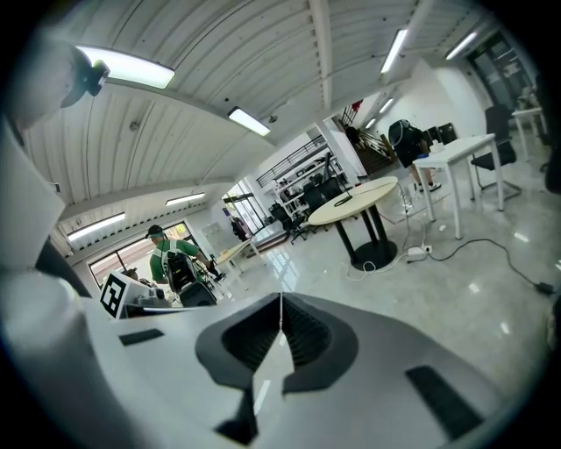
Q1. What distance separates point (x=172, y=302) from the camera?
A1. about 299.8 cm

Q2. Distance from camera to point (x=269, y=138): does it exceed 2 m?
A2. yes

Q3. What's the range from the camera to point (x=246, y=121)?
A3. about 172.1 cm

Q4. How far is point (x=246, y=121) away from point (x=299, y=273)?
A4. about 256.7 cm

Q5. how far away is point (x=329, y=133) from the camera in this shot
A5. about 303.5 cm

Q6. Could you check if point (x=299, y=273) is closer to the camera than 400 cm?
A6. yes

